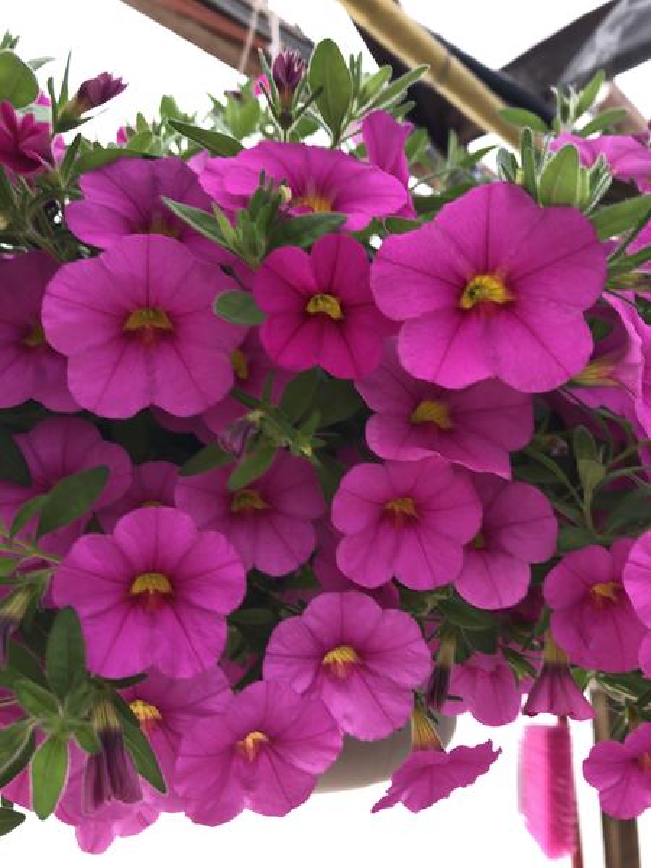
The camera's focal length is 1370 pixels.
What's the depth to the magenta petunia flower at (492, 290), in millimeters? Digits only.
215
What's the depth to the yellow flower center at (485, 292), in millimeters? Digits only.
216
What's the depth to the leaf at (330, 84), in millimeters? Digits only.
258
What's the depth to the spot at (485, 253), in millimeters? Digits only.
213
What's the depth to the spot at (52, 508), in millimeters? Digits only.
213
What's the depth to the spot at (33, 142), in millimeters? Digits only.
228
